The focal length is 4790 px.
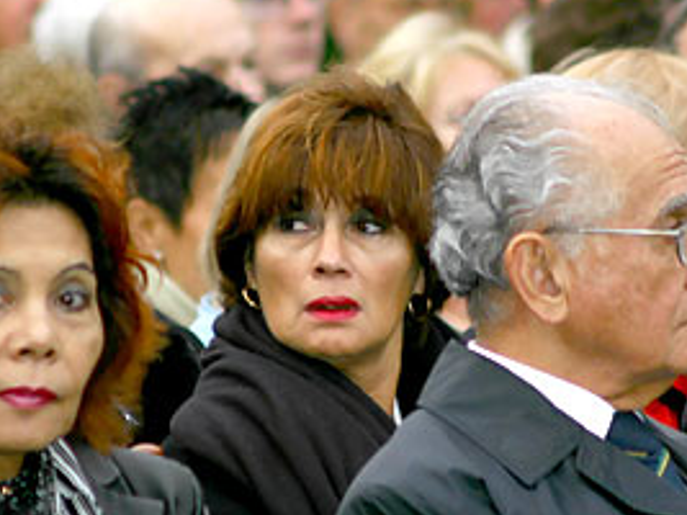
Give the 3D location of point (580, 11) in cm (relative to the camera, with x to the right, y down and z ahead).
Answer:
(73, -76, 1472)

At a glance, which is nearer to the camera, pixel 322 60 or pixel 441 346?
pixel 441 346

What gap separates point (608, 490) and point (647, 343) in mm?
503

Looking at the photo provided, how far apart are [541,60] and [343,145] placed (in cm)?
403

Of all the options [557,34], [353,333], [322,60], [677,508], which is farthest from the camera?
[322,60]

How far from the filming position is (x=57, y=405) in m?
8.82

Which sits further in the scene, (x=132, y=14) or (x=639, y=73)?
(x=132, y=14)

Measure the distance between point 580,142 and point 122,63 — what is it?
6.03 metres

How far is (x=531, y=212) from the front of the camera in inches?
364

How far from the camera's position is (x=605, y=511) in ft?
28.8

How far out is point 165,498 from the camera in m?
9.08

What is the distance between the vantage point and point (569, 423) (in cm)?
900

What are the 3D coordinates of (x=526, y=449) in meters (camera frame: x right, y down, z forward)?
(0.34, 0.35, 8.84)

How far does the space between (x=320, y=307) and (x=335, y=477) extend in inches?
22.6

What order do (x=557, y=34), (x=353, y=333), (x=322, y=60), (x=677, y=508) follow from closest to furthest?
(x=677, y=508) → (x=353, y=333) → (x=557, y=34) → (x=322, y=60)

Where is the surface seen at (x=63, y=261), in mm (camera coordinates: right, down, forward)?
(-523, 7, 8938)

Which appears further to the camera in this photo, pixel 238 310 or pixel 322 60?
pixel 322 60

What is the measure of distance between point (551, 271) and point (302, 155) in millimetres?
1413

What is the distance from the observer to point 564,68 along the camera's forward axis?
1288 cm

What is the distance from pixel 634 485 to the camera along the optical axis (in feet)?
29.1

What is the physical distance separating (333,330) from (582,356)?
1246 mm

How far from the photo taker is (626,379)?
366 inches

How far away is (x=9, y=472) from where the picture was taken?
888cm
